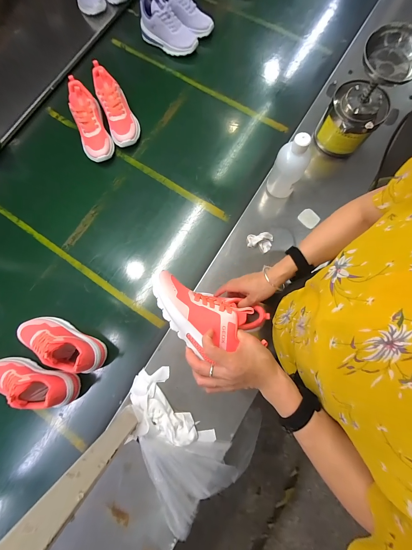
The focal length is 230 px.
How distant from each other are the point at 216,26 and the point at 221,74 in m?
0.188

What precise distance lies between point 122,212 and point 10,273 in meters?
0.665

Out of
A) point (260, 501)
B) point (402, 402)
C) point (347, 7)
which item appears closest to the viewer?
point (402, 402)

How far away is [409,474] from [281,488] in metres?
1.310

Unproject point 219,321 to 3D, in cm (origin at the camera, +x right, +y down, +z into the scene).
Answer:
(2.3, 7.8, 37.7)

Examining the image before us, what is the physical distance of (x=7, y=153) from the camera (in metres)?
0.756

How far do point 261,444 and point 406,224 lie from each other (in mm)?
1325

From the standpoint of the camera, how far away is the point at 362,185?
0.627 m

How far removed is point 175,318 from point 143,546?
559 millimetres

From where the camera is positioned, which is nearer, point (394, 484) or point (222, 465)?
point (394, 484)

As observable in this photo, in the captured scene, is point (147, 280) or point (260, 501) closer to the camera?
point (147, 280)

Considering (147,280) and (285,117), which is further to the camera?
(285,117)

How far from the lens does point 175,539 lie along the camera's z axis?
19.30 inches

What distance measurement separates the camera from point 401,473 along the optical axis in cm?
17.8

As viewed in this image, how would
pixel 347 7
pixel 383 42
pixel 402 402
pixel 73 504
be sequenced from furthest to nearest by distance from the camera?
pixel 347 7
pixel 383 42
pixel 73 504
pixel 402 402

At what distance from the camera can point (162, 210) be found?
684 millimetres

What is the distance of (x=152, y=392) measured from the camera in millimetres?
547

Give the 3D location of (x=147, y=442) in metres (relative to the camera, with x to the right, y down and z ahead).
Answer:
(-0.133, 0.380, 0.510)

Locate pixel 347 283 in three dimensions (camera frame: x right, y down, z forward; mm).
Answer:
(160, 9, 256)

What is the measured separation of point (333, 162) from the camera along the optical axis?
2.237 feet

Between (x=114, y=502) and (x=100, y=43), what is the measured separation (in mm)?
1487

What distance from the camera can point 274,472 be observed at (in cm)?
113.5

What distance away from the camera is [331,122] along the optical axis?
1.986 feet
